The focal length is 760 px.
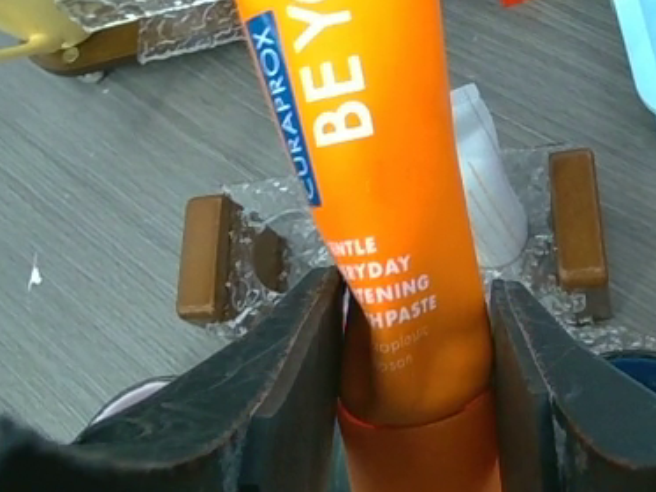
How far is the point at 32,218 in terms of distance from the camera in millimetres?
508

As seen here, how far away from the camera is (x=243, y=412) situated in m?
0.084

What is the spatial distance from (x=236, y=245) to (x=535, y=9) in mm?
216

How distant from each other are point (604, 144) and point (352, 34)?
1.002ft

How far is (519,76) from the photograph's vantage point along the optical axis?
41.2 centimetres

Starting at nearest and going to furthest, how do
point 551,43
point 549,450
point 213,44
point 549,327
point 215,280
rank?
point 549,450, point 549,327, point 215,280, point 551,43, point 213,44

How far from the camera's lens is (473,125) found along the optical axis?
0.233 metres

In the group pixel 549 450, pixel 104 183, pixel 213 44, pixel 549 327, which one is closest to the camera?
pixel 549 450

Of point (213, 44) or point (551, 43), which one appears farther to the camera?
point (213, 44)

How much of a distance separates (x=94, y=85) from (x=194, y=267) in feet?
0.731

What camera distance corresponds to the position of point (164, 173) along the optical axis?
0.481 metres

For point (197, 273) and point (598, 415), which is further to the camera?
point (197, 273)

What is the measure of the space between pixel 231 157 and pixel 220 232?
0.114m

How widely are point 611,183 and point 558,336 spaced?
0.971 feet

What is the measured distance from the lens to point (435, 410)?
0.129 metres

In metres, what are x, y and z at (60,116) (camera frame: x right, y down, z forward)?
(-0.174, -0.086, 0.526)

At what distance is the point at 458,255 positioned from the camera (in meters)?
0.125

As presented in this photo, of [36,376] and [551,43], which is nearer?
[551,43]

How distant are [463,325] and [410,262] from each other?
0.016 m

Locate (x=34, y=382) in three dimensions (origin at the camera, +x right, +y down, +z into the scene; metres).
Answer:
(-0.167, 0.078, 0.469)

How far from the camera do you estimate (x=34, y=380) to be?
0.470 metres

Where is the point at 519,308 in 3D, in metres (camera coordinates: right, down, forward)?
(0.031, 0.010, 0.120)

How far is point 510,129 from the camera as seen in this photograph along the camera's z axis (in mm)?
405
